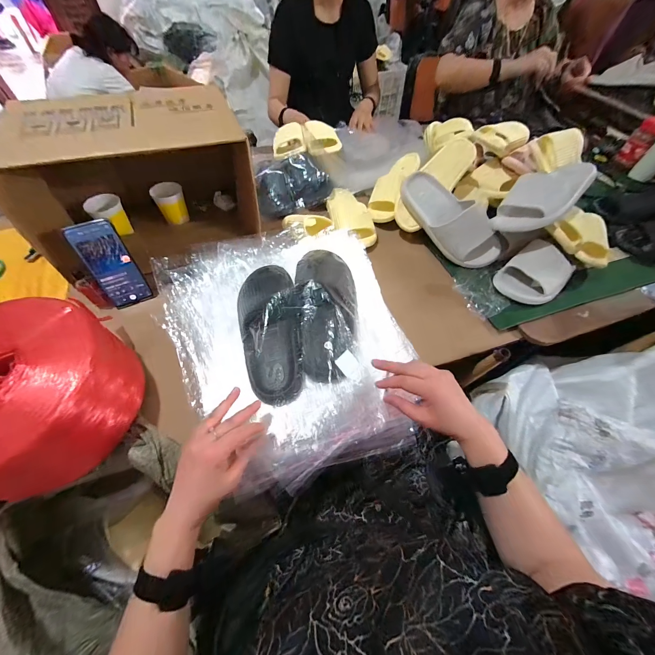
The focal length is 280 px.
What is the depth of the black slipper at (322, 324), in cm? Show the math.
Edge pixels: (321, 249), (333, 383)
Actual size across the line of sight ≈ 23.2 cm
Size in the image = √((333 - 321)² + (383 - 249)²) = 135 px
Distance from the camera = focal length × actual size / size in the image = 280 × 23.2 / 135 = 48.1 cm
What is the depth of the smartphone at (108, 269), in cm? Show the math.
Edge pixels: (82, 223), (139, 303)
Actual size across the line of sight ≈ 18.4 cm
Size in the image = √((139 - 82)² + (303 - 223)²) = 98 px
Distance from the camera = focal length × actual size / size in the image = 280 × 18.4 / 98 = 52.6 cm
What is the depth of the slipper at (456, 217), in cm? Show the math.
Edge pixels: (415, 172), (489, 265)
Actual size across the line of sight ≈ 27.5 cm
Size in the image = √((489 - 415)² + (265 - 172)²) = 119 px
Distance from the camera = focal length × actual size / size in the image = 280 × 27.5 / 119 = 64.7 cm
